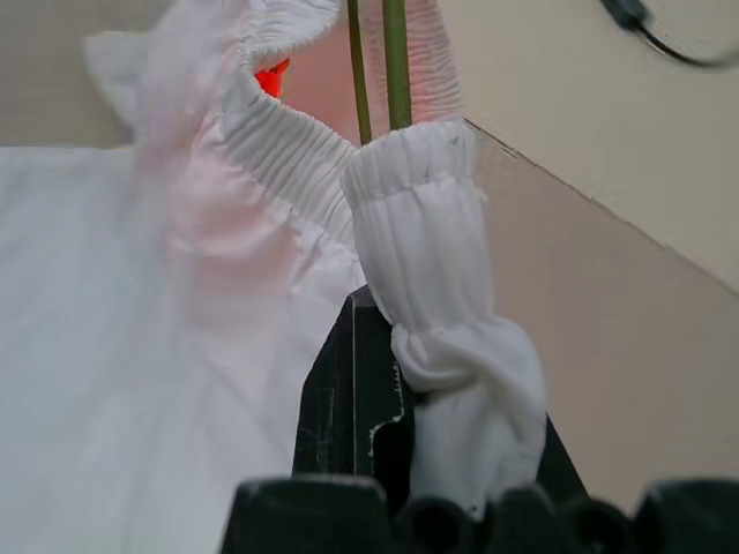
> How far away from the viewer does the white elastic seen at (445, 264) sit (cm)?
6.3 cm
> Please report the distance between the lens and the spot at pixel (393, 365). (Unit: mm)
62 mm
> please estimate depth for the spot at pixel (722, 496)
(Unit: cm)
4.7 cm
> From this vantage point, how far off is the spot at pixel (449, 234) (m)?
0.063 m
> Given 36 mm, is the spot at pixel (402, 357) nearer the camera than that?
no
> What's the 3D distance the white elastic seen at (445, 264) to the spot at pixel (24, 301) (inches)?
9.0 in
